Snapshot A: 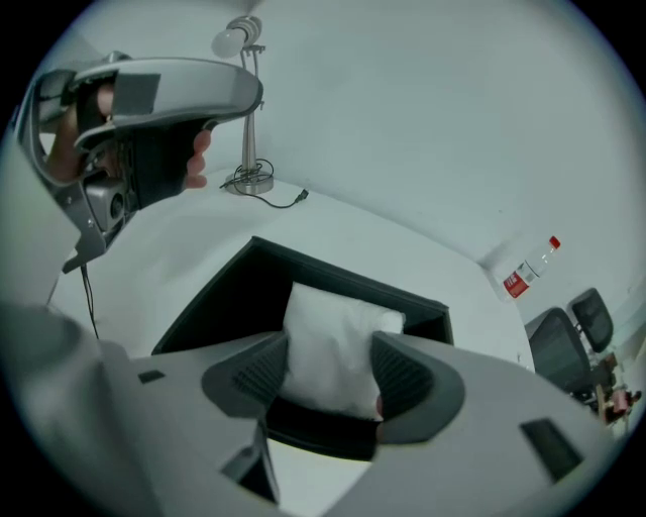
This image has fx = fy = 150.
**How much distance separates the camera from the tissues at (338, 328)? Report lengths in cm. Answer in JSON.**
{"value_cm": 9.8}

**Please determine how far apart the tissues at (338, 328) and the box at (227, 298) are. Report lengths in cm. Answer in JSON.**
{"value_cm": 9.8}

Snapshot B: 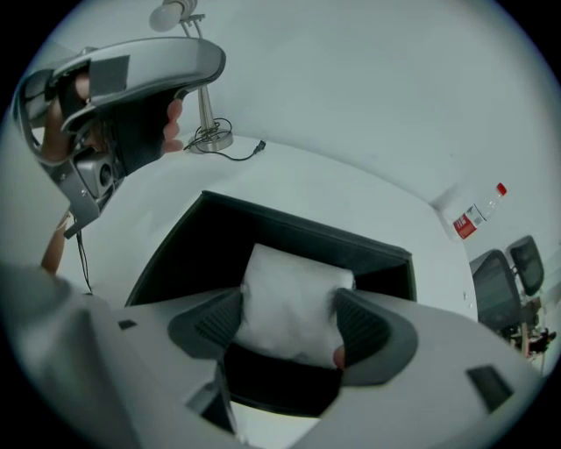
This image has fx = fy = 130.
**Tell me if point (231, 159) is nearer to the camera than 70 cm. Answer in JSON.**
{"value": true}

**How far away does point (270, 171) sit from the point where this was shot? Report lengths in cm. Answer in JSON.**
{"value_cm": 30.0}

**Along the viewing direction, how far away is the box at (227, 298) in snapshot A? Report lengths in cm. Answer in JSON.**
{"value_cm": 11.8}

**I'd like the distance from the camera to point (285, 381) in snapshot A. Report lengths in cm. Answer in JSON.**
{"value_cm": 8.4}

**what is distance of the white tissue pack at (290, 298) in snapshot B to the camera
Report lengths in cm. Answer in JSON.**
{"value_cm": 9.1}

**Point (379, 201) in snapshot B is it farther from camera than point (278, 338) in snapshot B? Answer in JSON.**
{"value": true}

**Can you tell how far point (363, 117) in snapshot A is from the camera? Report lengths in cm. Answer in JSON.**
{"value_cm": 30.6}

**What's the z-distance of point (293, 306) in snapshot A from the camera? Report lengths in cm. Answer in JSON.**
{"value_cm": 10.4}

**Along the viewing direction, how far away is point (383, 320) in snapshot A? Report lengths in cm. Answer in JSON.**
{"value_cm": 10.0}

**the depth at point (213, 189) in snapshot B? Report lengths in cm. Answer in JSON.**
{"value_cm": 25.2}

